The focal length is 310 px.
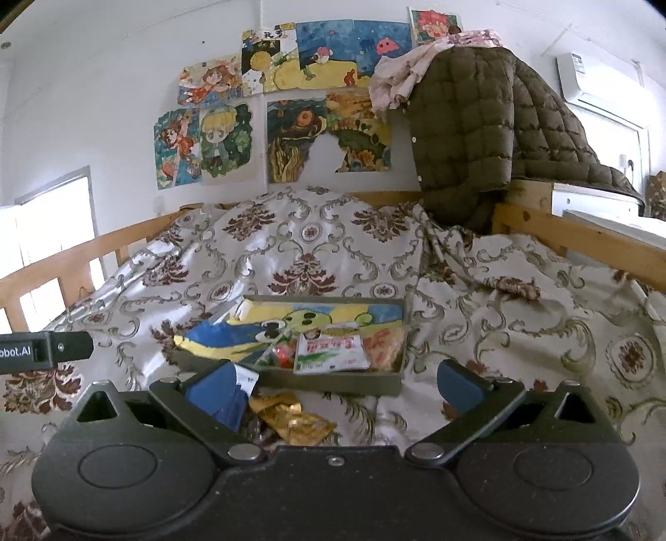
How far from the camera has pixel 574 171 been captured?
0.639 m

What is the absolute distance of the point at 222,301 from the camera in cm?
67.3

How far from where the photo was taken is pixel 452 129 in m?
0.808

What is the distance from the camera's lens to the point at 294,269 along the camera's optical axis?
2.573 feet

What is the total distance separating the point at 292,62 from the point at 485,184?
0.989 m

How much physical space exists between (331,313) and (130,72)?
63.71 inches

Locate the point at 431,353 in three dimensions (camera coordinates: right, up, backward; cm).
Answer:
(14.2, -10.1, -44.8)

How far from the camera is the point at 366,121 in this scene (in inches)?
46.84

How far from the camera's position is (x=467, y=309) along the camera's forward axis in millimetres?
529

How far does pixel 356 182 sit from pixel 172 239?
2.552 feet

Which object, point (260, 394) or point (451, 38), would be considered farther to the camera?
point (451, 38)

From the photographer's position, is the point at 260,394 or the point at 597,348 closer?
the point at 597,348

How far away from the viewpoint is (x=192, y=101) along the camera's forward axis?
1.123 m

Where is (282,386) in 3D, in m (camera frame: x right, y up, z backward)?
(-0.074, -0.137, -0.407)

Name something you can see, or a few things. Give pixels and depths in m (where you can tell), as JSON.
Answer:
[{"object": "tray", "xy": [333, 383], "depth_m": 0.387}, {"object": "gold foil wrapper", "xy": [297, 420], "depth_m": 0.352}, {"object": "blue pack", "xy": [233, 395]}, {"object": "white sachet", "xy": [333, 348], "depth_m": 0.430}]

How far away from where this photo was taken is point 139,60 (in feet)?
3.348

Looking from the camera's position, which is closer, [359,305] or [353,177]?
[359,305]

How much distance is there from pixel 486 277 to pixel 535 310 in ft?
0.588
